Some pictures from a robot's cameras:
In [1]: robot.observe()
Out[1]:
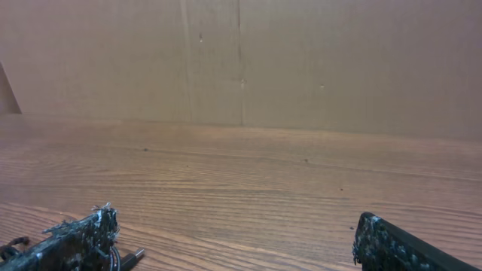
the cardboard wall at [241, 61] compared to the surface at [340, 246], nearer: The surface at [340, 246]
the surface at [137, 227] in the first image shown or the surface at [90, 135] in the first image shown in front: The surface at [137, 227] in the first image shown
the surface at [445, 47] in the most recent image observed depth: 475mm
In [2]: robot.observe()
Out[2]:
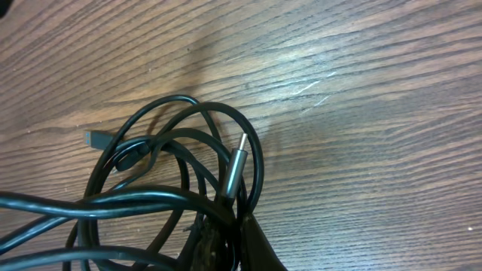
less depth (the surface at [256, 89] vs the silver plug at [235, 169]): The silver plug at [235, 169]
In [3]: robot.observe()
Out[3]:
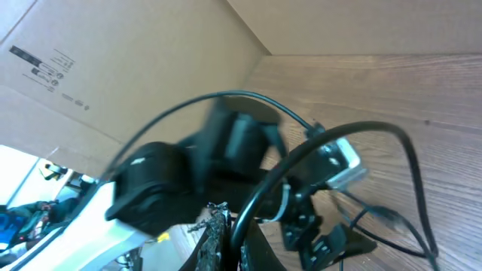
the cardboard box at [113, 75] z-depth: 744mm
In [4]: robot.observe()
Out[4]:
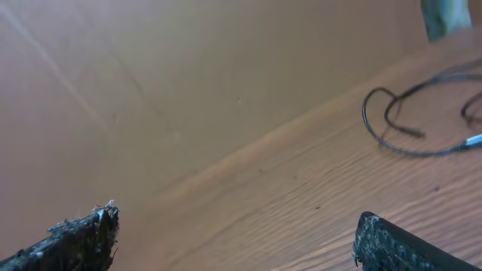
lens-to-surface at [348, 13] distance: 555mm
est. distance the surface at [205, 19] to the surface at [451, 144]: 497mm
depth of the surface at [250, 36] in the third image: 998mm
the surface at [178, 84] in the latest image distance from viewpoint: 587mm
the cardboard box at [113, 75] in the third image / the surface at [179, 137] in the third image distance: 307mm
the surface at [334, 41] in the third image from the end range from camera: 159mm
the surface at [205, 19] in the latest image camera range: 542mm
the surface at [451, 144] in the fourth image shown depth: 312mm
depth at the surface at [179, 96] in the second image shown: 180mm
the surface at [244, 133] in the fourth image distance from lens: 637mm
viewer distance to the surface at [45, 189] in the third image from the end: 221mm
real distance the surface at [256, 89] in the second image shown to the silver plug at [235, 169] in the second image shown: 92mm
